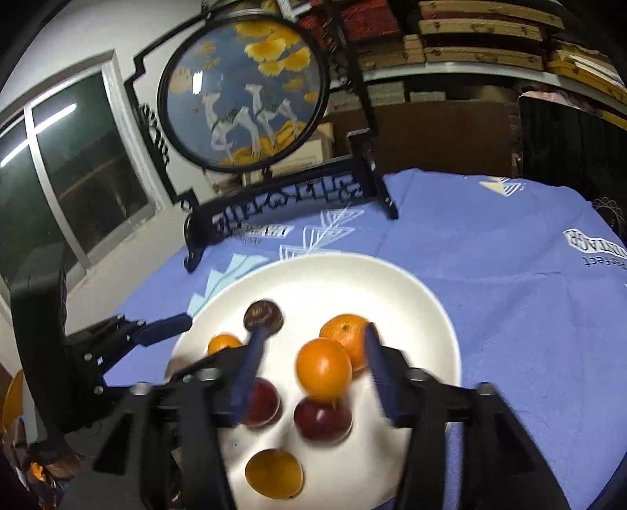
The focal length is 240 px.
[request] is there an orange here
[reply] Yes.
